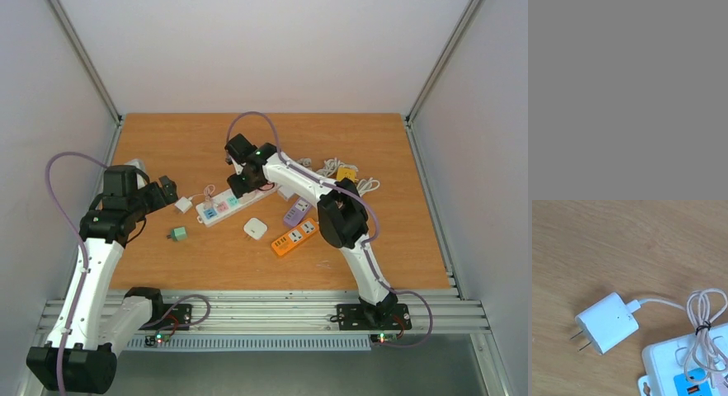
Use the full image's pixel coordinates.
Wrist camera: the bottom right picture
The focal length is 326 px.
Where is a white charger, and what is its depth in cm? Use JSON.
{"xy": [606, 322], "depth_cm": 29.2}
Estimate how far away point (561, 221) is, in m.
0.331
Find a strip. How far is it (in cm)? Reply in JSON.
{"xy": [720, 345], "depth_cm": 32.0}
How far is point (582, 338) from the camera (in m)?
0.307
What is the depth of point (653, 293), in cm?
34.6
